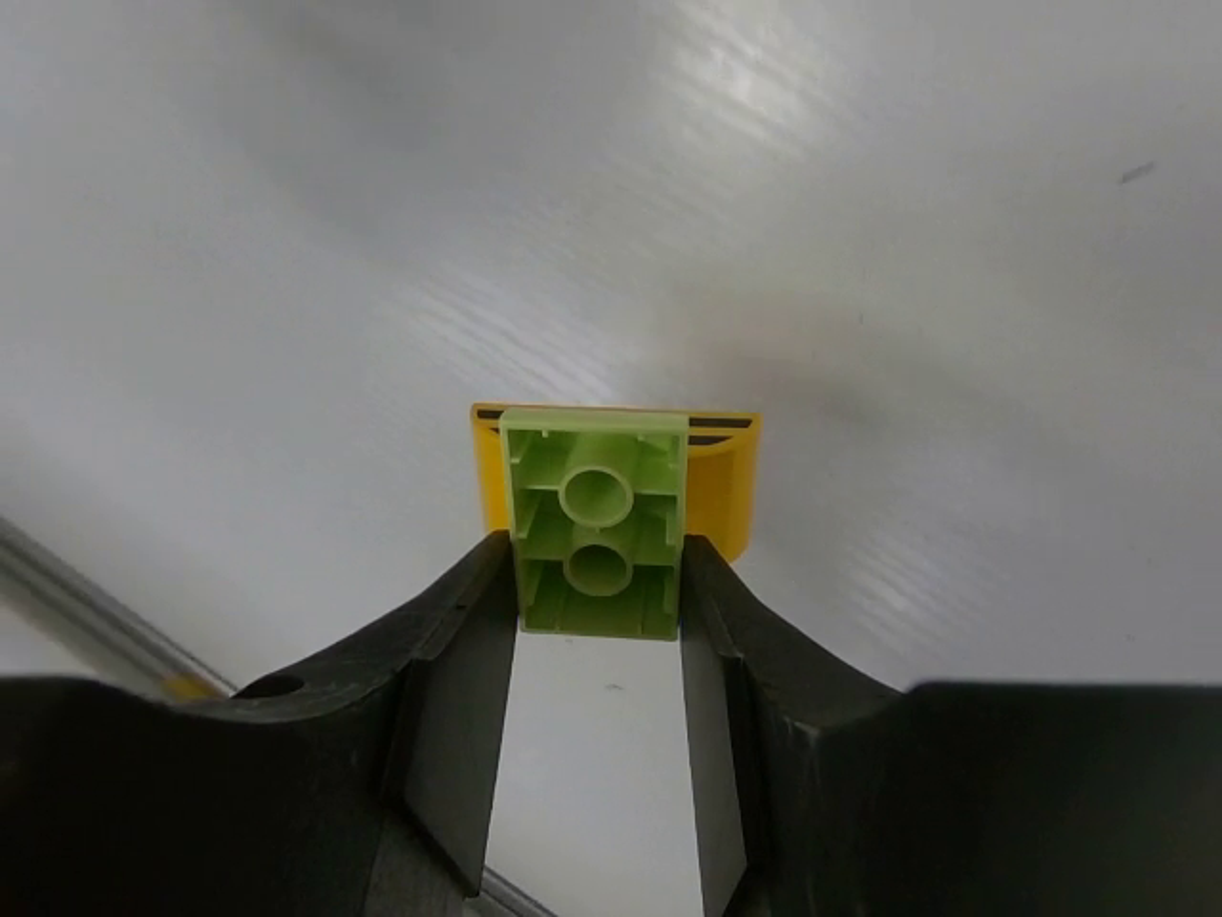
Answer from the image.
Tell me if the lime green two-stud plastic brick at [596, 478] is wider than 10 millimetres. True or false? True
